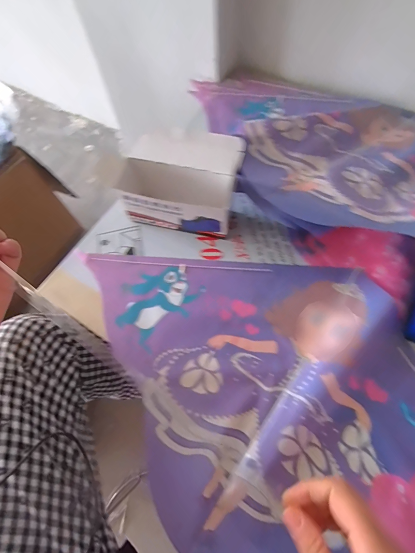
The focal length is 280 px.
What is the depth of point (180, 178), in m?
0.515
